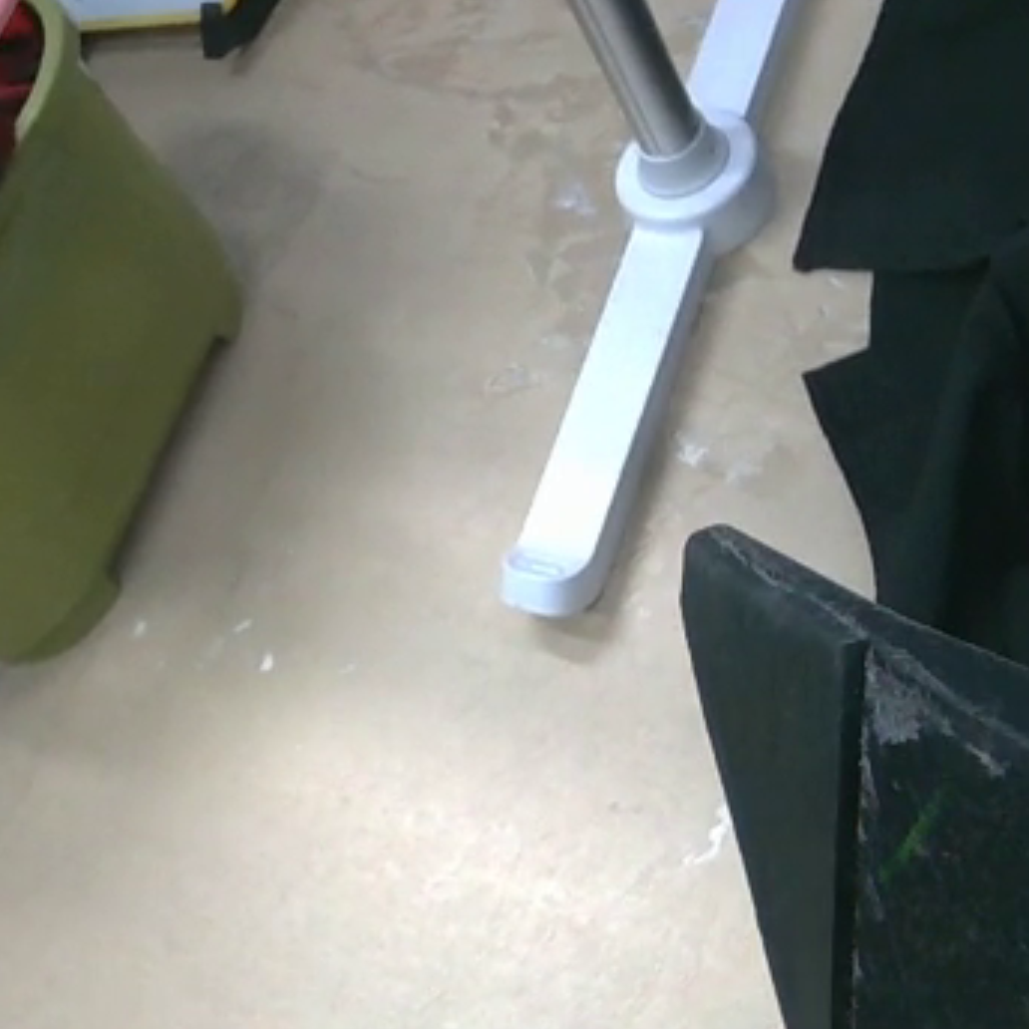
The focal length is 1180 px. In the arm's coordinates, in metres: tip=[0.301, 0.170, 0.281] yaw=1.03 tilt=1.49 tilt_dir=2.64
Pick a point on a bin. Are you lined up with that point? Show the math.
Bin: at (52, 381)
Going straight down, the gripper lands at: (773, 917)
Error right in the picture ≈ -0.213 m
Error up in the picture ≈ 0.201 m
Picture right, in the arm's axes = (cos(yaw), sin(yaw)) = (cos(1.03), sin(1.03)) = (0.515, 0.857)
Picture up, in the arm's axes = (-sin(yaw), cos(yaw)) = (-0.857, 0.515)
Move = error right × picture right + error up × picture up = -0.213 × (0.515, 0.857) + 0.201 × (-0.857, 0.515) = (-0.282, -0.079) m
New position = tip + move = (0.301, 0.170) + (-0.282, -0.079) = (0.019, 0.091) m
Length of the move = √((-0.282)² + (-0.079)²) = 0.293 m
Lined up (within 0.02 m)? 0.293 ≥ 0.02, so no
